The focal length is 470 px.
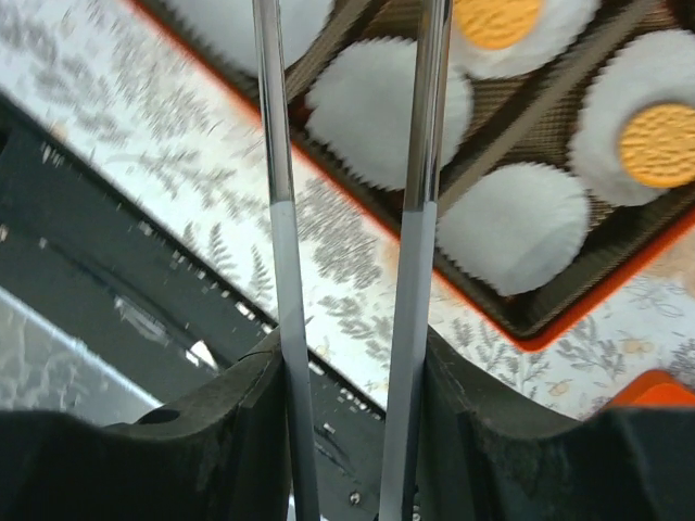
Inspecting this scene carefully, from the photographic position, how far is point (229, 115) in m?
0.301

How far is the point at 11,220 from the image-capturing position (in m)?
0.337

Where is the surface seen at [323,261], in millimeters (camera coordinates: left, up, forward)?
(17, -1, 335)

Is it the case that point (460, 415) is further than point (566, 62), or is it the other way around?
point (566, 62)

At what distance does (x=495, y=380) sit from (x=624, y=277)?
217 millimetres

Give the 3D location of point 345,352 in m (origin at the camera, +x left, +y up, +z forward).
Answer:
(0.001, -0.071, 0.362)

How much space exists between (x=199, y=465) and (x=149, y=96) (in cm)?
29.9

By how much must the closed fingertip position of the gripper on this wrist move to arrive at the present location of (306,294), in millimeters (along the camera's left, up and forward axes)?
(32, -5, 197)

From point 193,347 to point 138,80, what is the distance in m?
0.195

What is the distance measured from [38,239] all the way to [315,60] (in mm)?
243

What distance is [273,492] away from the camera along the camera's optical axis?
9.2cm

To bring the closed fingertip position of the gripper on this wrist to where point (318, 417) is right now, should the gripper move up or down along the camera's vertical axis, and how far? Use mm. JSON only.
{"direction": "down", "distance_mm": 110}

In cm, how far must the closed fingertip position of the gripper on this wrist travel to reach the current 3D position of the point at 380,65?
17.9

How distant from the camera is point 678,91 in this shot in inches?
10.55

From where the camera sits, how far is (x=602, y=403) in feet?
1.194

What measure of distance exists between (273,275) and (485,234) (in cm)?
15.1

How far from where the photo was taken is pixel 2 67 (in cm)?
30.0

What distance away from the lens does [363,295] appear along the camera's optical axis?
34.3 cm

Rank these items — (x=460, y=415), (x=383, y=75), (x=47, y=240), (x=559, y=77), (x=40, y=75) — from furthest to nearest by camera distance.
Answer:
(x=47, y=240)
(x=40, y=75)
(x=383, y=75)
(x=559, y=77)
(x=460, y=415)

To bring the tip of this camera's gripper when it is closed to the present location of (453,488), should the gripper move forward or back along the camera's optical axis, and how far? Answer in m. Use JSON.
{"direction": "back", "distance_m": 0.076}

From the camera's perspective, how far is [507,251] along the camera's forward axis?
0.311m

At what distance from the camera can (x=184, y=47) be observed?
238 mm

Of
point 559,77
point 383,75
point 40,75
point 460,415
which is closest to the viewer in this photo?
point 460,415

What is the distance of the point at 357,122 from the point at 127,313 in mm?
226

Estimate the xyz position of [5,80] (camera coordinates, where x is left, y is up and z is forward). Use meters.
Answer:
(0.218, 0.115, 0.303)

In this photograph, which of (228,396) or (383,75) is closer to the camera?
(228,396)

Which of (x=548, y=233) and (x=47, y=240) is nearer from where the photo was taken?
(x=548, y=233)
